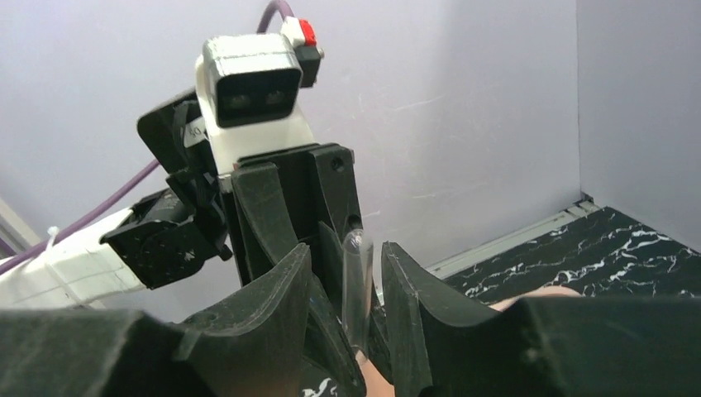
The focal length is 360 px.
Would you say the spot at (x=248, y=206) lies more than 14 cm from where the camera is? Reply YES or NO. YES.
depth of the spot at (x=78, y=344)
Use centimeters. Answer in a sentence. Looking through the camera, the spot at (x=78, y=344) is about 3.2 cm away.
What depth would a depth sensor at the camera report for the spot at (x=369, y=291)? Use centimeters. Answer in a sentence. Along the camera's viewing axis, the spot at (x=369, y=291) is 15.8 cm out.
Estimate how far from the lens the spot at (x=274, y=249) is. Use centimeters. Answer in a sentence. Measured from the camera, the spot at (x=274, y=249) is 17.5 cm away.
From the camera, how far is the spot at (x=536, y=209)? Use centimeters. Answer in a sentence. The distance between the camera and the spot at (x=536, y=209) comes out to 81.1 cm.
Tell me the distance between the camera and the spot at (x=169, y=44). Use centimeters. Answer in a sentence. From the viewpoint of this photo, the spot at (x=169, y=44) is 53.2 cm away.
I'm checking: the spot at (x=495, y=199) further than 100 cm from the camera? Reply YES or NO. NO.
